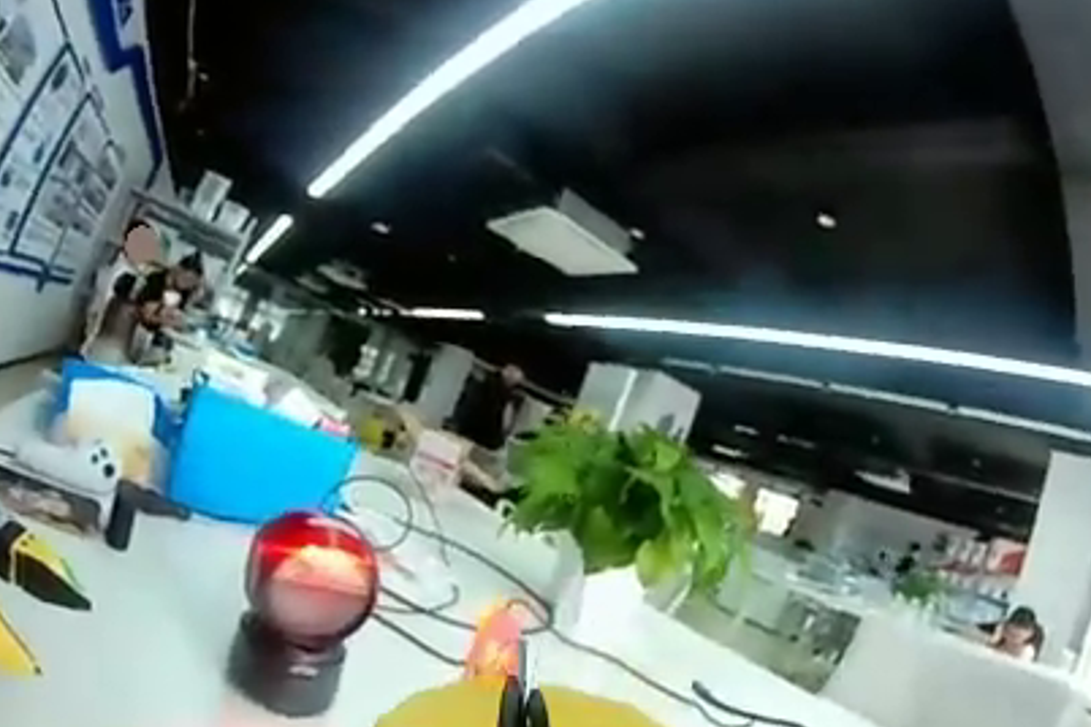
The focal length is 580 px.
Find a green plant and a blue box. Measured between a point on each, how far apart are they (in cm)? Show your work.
Green plant: pixel (630, 495), depth ≈ 75.3 cm
Blue box: pixel (251, 467), depth ≈ 61.6 cm
Gap across the image ≈ 46.4 cm
Depth gap = 75.3 - 61.6 = 13.7 cm
Straight-line distance = √(gap across the image² + depth gap²) = √(46.4² + 13.7²) = 48.4 cm
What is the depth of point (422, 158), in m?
4.078
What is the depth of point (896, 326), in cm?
342.6
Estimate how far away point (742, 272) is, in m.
3.800
